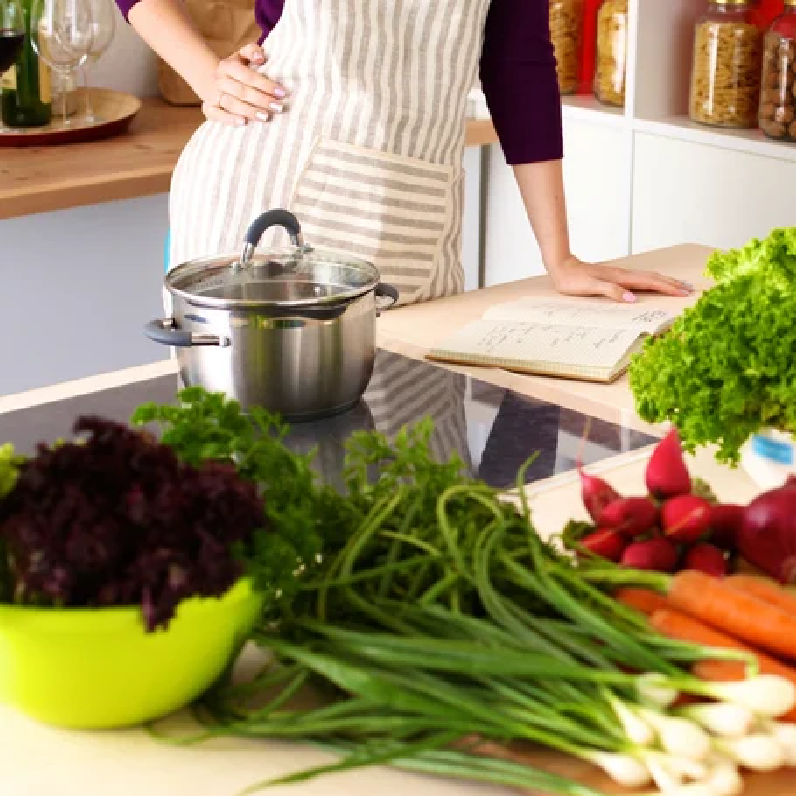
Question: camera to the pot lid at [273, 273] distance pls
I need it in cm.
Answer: Approximately 220.3 centimetres.

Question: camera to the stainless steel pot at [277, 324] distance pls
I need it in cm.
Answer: Approximately 209.5 centimetres.

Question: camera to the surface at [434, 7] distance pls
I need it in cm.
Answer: Approximately 258.9 centimetres.

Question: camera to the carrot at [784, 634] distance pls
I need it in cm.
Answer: Approximately 164.3 centimetres.

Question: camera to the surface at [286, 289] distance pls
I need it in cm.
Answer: Approximately 219.1 centimetres.

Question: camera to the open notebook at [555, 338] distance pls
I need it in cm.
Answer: Approximately 239.7 centimetres.

